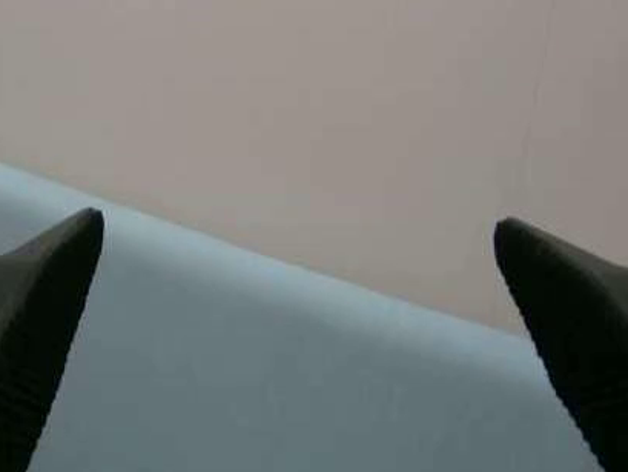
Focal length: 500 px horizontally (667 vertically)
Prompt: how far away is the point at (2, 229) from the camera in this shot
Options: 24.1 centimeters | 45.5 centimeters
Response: 45.5 centimeters

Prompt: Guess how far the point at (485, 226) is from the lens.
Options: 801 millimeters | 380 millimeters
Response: 801 millimeters

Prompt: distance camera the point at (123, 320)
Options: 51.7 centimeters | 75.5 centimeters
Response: 75.5 centimeters

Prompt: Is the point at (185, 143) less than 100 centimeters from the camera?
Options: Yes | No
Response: Yes

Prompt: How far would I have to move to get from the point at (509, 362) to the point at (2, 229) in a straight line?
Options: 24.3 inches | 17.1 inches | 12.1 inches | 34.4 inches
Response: 24.3 inches

